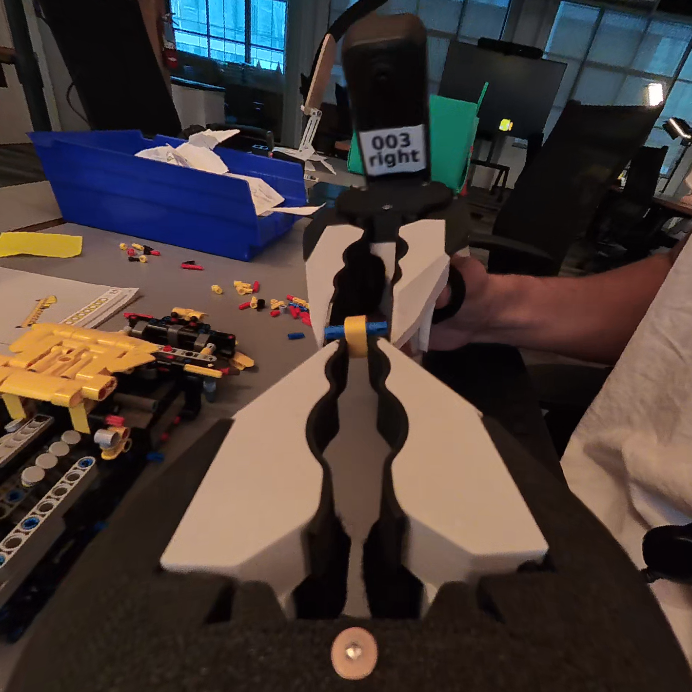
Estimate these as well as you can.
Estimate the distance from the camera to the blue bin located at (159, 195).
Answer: 51.7 cm
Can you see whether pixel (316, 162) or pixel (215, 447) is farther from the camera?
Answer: pixel (316, 162)
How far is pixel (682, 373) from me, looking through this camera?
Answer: 23.4 cm
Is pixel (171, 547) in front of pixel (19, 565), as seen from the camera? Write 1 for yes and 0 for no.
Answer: 1
